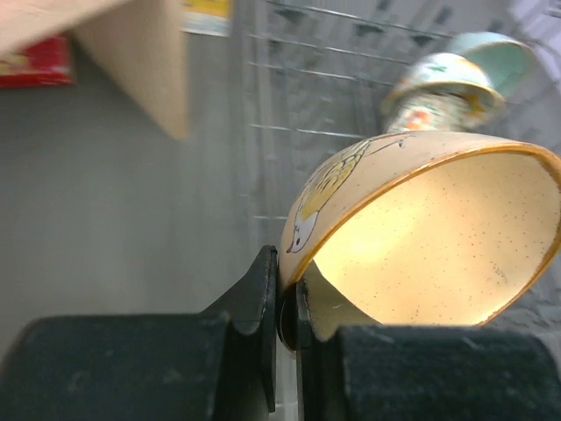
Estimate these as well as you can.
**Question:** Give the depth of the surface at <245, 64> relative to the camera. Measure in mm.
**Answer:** Roughly 463 millimeters

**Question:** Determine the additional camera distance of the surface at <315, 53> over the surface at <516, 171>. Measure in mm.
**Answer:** Roughly 375 millimeters

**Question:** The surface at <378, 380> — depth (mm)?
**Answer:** Roughly 30 millimeters

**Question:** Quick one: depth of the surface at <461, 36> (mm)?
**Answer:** Roughly 404 millimeters

